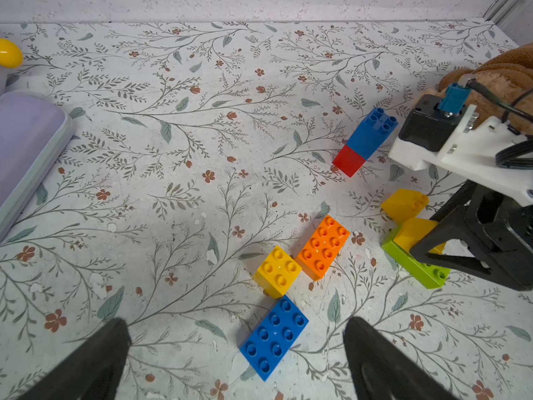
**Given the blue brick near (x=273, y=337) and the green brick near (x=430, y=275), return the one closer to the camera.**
The blue brick

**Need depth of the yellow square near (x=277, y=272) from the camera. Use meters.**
Approximately 0.21 m

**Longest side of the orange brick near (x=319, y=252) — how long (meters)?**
Approximately 0.06 m

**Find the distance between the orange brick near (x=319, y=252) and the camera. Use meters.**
Approximately 0.25 m

